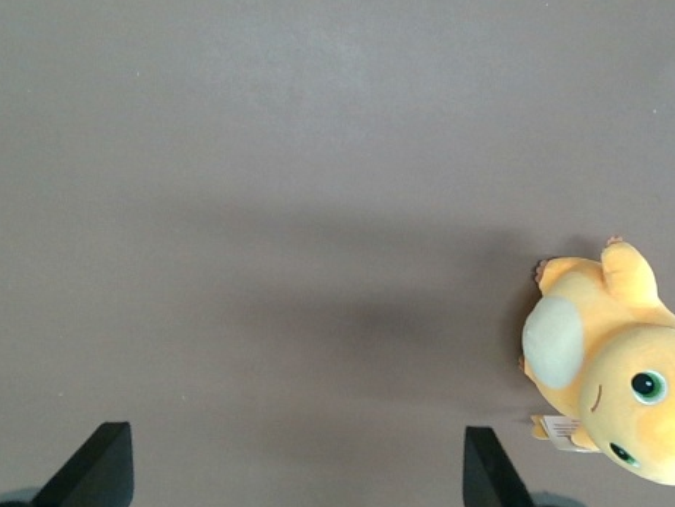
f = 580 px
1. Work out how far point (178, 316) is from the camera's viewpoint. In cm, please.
60.9
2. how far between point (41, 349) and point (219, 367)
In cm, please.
18.5
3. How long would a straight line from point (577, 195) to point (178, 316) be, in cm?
42.5
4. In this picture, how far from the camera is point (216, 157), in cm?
56.8
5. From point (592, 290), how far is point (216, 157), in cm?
37.0
